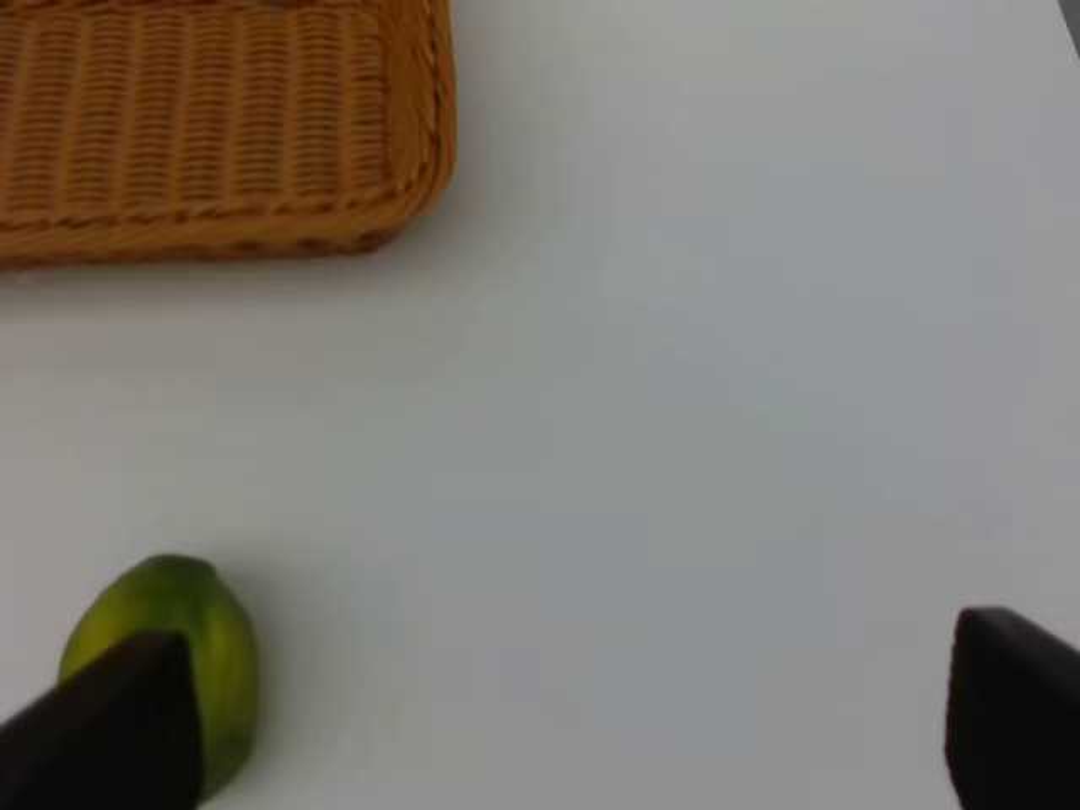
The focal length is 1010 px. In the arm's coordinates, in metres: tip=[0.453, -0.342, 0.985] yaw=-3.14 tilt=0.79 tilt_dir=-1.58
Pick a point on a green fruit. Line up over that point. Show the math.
Green fruit: at (171, 591)
Going straight down, the gripper lands at: (541, 786)
Error right in the picture: about -0.122 m
Error up in the picture: about 0.058 m
Picture right, in the arm's axes = (cos(yaw), sin(yaw)) = (cos(-3.14), sin(-3.14)) = (-1.000, -0.002)
Picture up, in the arm's axes = (-sin(yaw), cos(yaw)) = (0.002, -1.000)
Move = error right * picture right + error up * picture up = -0.122 * (-1.000, -0.002) + 0.058 * (0.002, -1.000) = (0.122, -0.058) m
Target = tip + move = (0.453, -0.342) + (0.122, -0.058) = (0.575, -0.400) m
Distance to move = sqrt(0.122^2 + (-0.058)^2) = 0.135 m
Lined up already (within 0.02 m)? 0.135 >= 0.02, so no
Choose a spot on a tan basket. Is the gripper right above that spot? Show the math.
Tan basket: at (174, 127)
Going straight down, the gripper lands at: (541, 786)
Error right in the picture: about -0.163 m
Error up in the picture: about 0.278 m
Picture right, in the arm's axes = (cos(yaw), sin(yaw)) = (cos(-3.14), sin(-3.14)) = (-1.000, -0.002)
Picture up, in the arm's axes = (-sin(yaw), cos(yaw)) = (0.002, -1.000)
Move = error right * picture right + error up * picture up = -0.163 * (-1.000, -0.002) + 0.278 * (0.002, -1.000) = (0.164, -0.278) m
Target = tip + move = (0.453, -0.342) + (0.164, -0.278) = (0.617, -0.620) m
Distance to move = sqrt(0.164^2 + (-0.278)^2) = 0.323 m
Lined up (within 0.02 m)? 0.323 >= 0.02, so no
